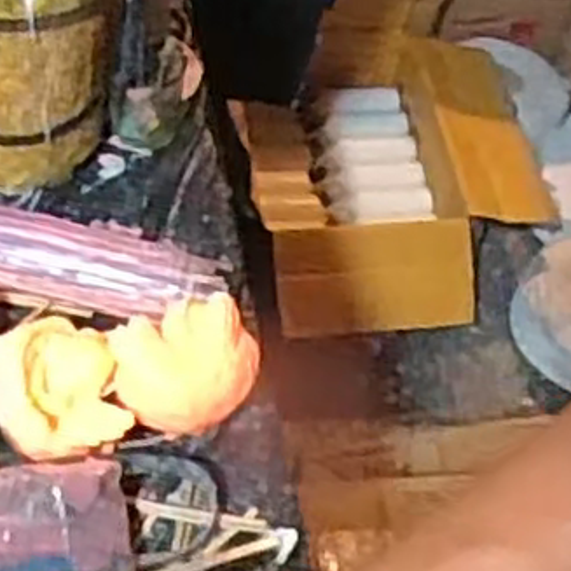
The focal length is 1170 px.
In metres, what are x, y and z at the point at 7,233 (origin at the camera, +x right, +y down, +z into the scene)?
(-0.148, -0.027, 0.615)

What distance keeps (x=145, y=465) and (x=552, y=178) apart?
1.10m

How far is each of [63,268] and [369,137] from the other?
1023 mm

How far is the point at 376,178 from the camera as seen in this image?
1.57 m

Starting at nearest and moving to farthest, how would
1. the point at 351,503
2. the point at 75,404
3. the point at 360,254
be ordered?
the point at 75,404
the point at 351,503
the point at 360,254

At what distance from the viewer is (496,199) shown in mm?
1473

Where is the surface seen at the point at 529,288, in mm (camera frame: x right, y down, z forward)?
(302, 2, 1493)

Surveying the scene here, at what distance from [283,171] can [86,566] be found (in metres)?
1.05

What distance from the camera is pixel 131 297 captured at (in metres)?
0.62

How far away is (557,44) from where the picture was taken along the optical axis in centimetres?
179.1

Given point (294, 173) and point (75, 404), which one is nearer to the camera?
point (75, 404)

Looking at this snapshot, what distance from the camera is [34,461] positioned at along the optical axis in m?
0.55

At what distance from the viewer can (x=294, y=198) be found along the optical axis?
1541 millimetres

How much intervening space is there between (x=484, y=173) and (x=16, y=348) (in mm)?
1007

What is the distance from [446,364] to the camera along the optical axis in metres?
1.50

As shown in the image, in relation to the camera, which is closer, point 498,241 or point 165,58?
point 165,58

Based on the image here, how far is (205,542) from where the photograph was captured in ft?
1.89

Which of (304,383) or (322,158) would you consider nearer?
(304,383)

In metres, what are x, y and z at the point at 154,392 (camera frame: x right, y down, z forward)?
(-0.064, 0.052, 0.574)

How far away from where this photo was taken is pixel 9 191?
68.1 cm

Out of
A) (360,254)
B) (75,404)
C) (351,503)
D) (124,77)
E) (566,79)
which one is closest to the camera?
(75,404)

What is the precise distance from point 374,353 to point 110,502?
36.64 inches

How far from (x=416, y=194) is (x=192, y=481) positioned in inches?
40.61
